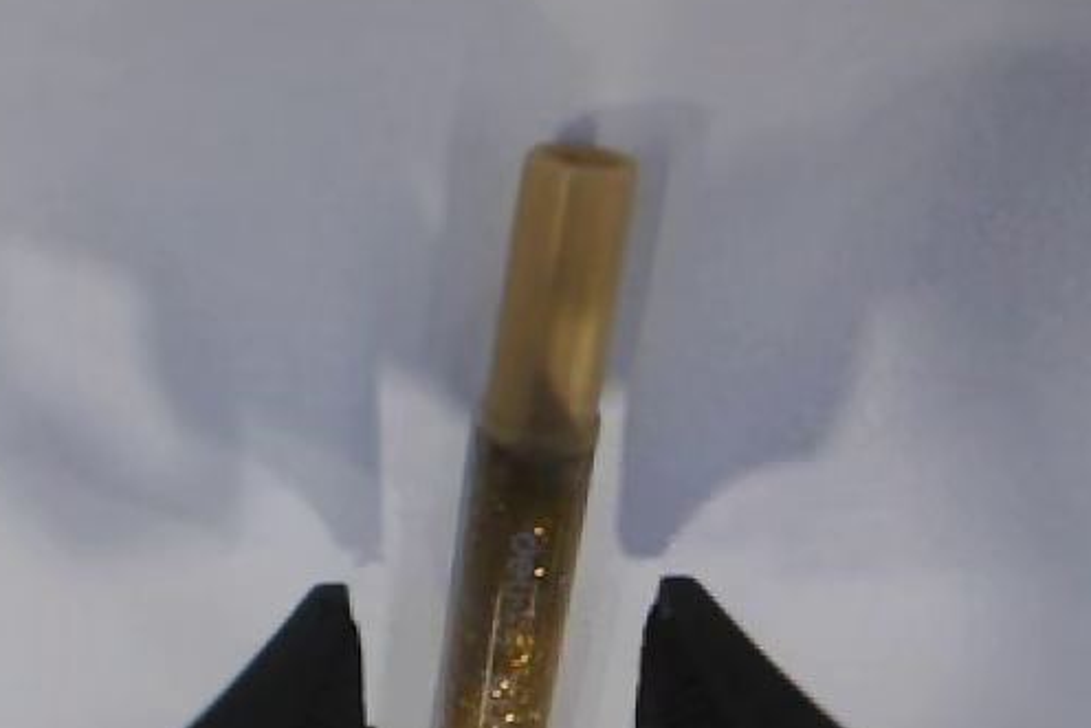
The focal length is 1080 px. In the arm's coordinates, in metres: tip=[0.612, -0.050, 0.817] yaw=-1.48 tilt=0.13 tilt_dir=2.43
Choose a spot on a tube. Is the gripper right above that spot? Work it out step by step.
Tube: pixel (522, 561)
Where the gripper would land: (497, 579)
Error right in the image: about 0.003 m
Error up in the image: about 0.002 m
Image right, in the arm's axes = (cos(yaw), sin(yaw)) = (cos(-1.48), sin(-1.48)) = (0.091, -0.996)
Image up, in the arm's axes = (-sin(yaw), cos(yaw)) = (0.996, 0.091)
Move = error right * image right + error up * image up = 0.003 * (0.091, -0.996) + 0.002 * (0.996, 0.091) = (0.002, -0.003) m
Target = tip + move = (0.612, -0.050) + (0.002, -0.003) = (0.614, -0.053) m
Distance to move = sqrt(0.002^2 + (-0.003)^2) = 0.004 m
Lined up (within 0.02 m)? 0.004 < 0.02, so yes
